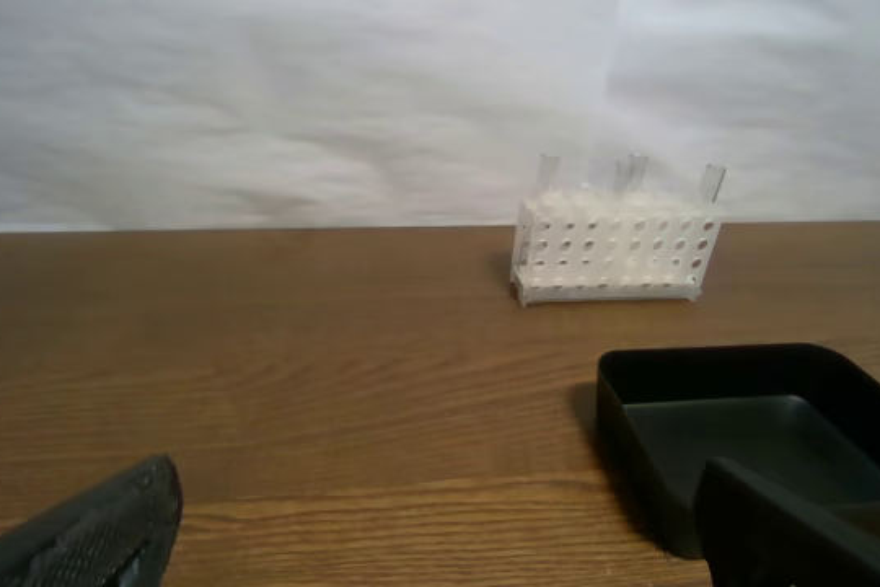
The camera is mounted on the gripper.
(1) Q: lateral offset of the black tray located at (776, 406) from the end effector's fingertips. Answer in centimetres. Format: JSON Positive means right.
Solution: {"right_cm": 24.2}
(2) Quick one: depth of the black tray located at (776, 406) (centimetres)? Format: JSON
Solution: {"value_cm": 38.2}
